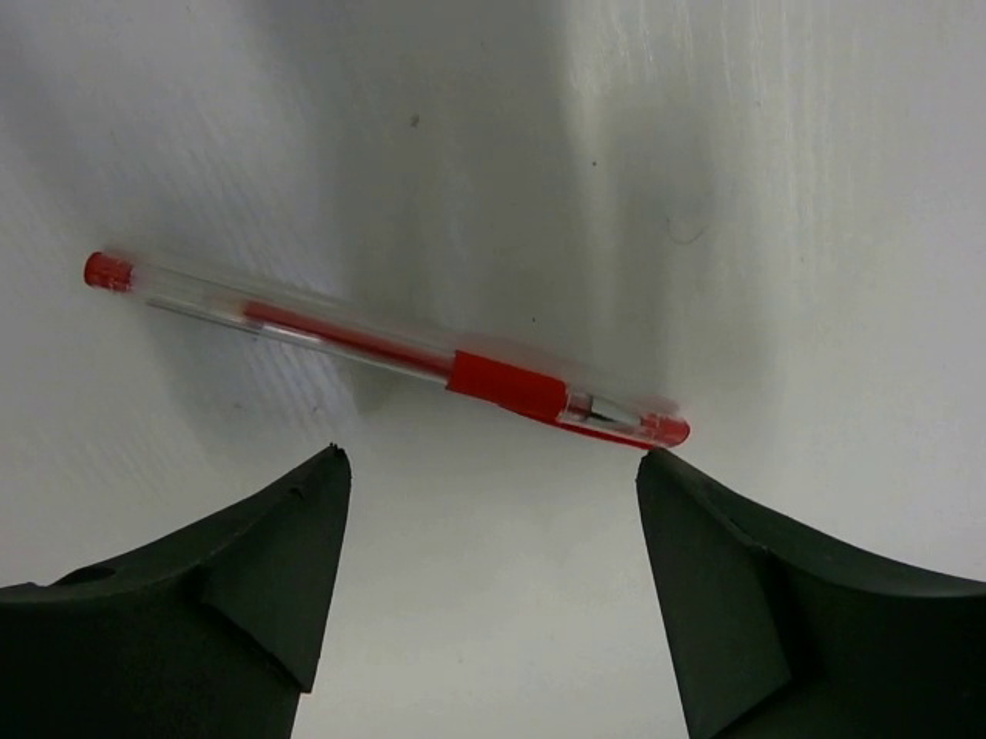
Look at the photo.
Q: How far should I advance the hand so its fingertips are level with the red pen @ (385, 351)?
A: 2.1 centimetres.
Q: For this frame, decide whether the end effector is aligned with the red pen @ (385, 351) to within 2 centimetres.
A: No.
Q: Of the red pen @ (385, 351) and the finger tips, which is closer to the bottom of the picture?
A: The finger tips.
